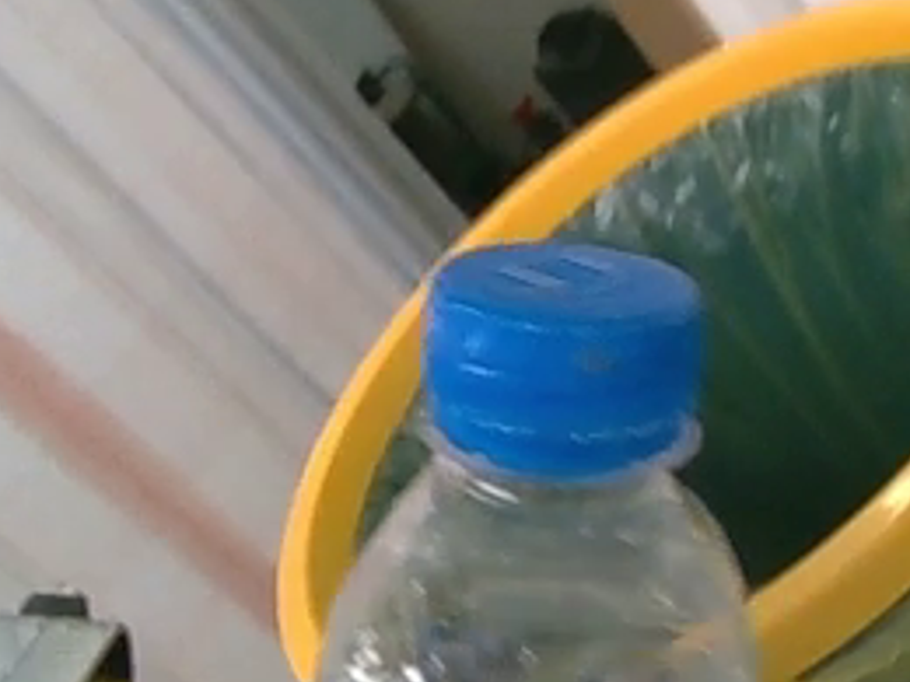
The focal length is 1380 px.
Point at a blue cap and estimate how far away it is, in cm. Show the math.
Location: (565, 347)
Opposite edges: (425, 360), (701, 360)
Apparent size = 701 − 425 = 276 px
Real size ≈ 3.2 cm
Distance from the camera = focal length × real size / apparent size = 1380 × 3.2 / 276 = 16.0 cm
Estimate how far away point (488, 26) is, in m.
3.049
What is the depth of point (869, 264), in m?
0.503
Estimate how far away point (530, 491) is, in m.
0.158
